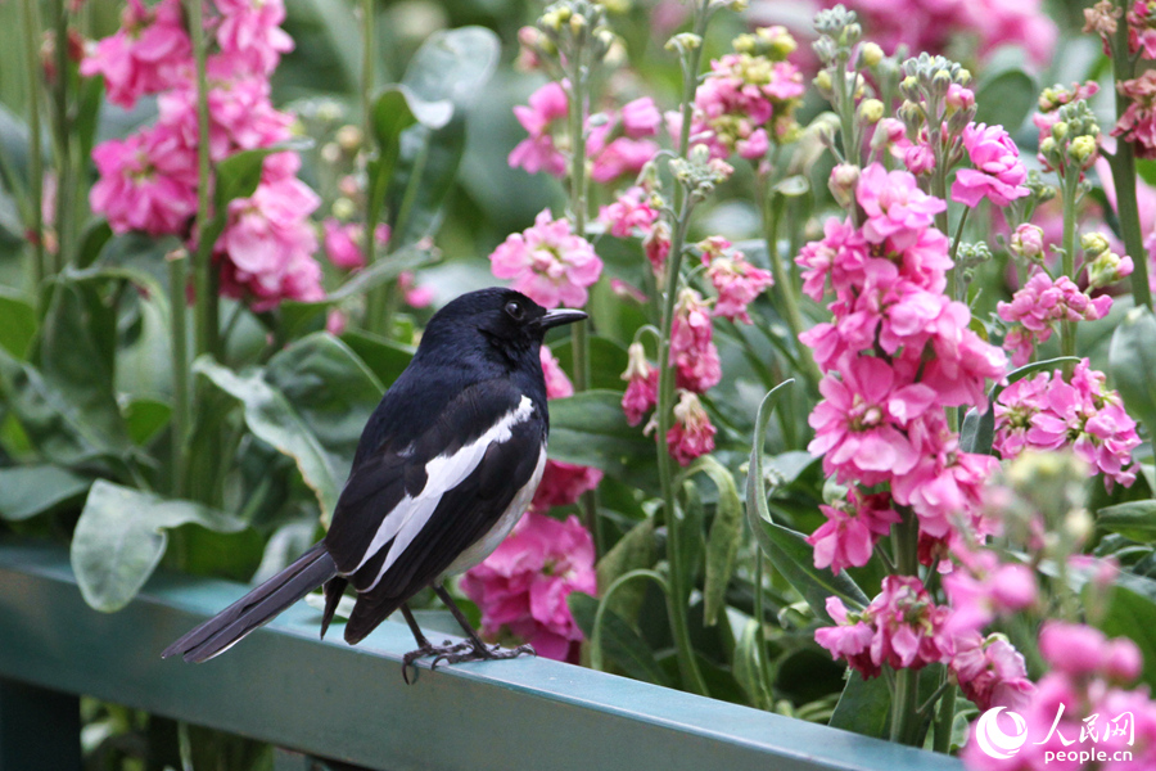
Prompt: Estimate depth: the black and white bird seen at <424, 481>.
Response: 69.9 centimetres, roughly.

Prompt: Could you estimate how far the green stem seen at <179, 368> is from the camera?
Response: Roughly 85.0 centimetres.

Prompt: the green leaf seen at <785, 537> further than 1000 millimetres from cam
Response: No

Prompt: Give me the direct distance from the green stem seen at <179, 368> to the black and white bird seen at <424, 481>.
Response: Approximately 20.3 centimetres.

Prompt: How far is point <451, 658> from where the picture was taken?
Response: Close to 70.0 centimetres.

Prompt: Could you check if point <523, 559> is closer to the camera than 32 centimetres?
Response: No

